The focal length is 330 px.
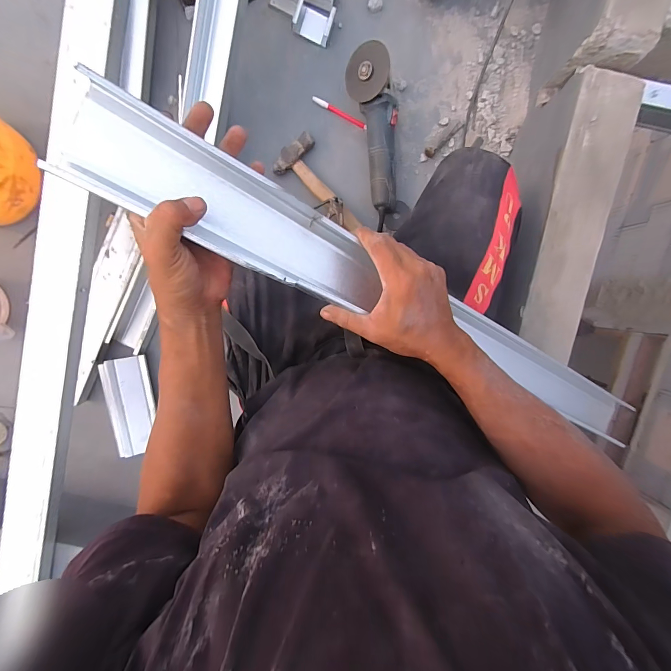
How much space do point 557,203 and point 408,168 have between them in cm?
32.5

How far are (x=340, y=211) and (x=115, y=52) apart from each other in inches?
17.78

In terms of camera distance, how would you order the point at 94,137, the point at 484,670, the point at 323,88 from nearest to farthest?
the point at 484,670 < the point at 94,137 < the point at 323,88

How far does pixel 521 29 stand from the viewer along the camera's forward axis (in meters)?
0.703

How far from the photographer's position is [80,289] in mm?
599

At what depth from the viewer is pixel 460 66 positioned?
28.05 inches

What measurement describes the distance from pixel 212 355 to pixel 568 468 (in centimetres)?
36.5

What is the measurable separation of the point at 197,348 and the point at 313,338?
18.5cm

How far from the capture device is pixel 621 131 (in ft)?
1.728

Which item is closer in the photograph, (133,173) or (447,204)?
(133,173)

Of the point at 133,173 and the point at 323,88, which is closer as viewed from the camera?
the point at 133,173

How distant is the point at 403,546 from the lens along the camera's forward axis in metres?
0.190

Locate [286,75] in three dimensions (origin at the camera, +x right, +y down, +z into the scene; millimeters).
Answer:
(-103, -560, 709)

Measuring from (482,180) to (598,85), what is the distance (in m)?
0.284

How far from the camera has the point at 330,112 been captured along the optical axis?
72.5cm

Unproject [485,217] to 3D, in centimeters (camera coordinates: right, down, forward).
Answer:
(21.4, -16.9, 46.1)

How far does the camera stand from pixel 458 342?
13.42 inches

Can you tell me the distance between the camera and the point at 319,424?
0.318 metres

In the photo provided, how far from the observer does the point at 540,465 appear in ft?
1.048

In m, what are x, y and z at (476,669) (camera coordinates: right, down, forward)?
(0.060, 0.141, 0.140)

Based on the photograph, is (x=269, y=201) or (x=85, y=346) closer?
(x=269, y=201)

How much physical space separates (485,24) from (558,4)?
0.148m

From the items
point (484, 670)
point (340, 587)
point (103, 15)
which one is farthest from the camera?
point (103, 15)
